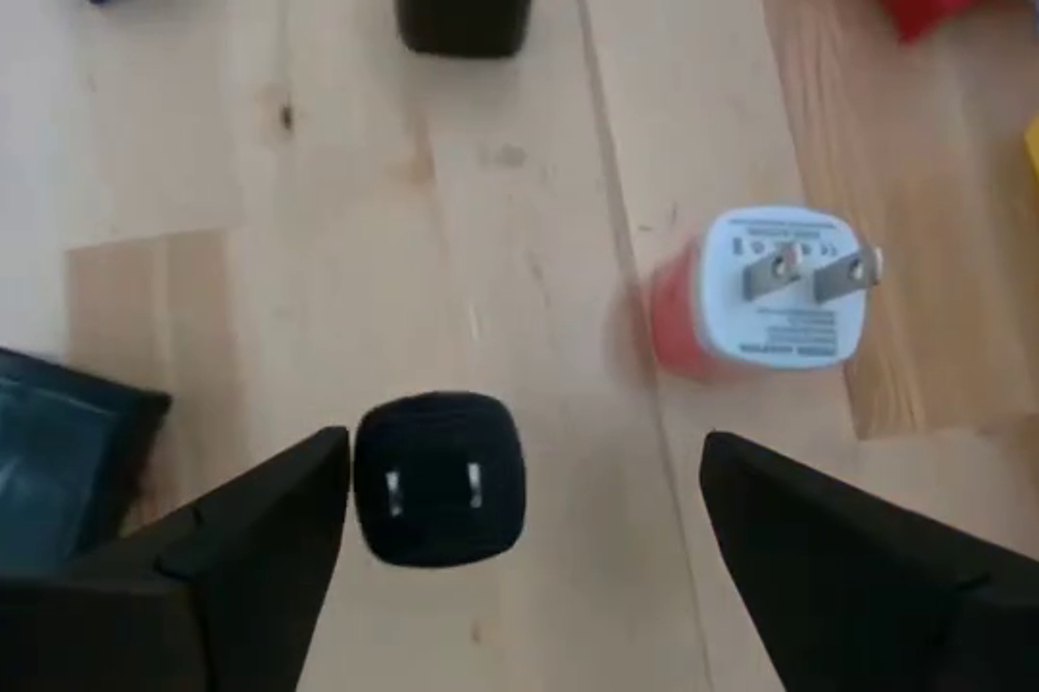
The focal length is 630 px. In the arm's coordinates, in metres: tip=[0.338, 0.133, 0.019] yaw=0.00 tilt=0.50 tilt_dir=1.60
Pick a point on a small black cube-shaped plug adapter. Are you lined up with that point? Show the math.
Small black cube-shaped plug adapter: pixel (439, 479)
Spot straight below the gripper: (532, 456)
Error right in the picture ≈ -0.016 m
Error up in the picture ≈ -0.004 m
Picture right, in the arm's axes = (cos(yaw), sin(yaw)) = (cos(0.00), sin(0.00)) = (1.000, 0.000)
Picture up, in the arm's axes = (-sin(yaw), cos(yaw)) = (0.000, 1.000)
Move = error right * picture right + error up * picture up = -0.016 * (1.000, 0.000) + (-0.004) * (0.000, 1.000) = (-0.016, -0.004) m
Goal = tip + move = (0.338, 0.133) + (-0.016, -0.004) = (0.322, 0.129) m
Distance to move = sqrt((-0.016)^2 + (-0.004)^2) = 0.016 m
Lined up (within 0.02 m)? 0.016 < 0.02, so yes
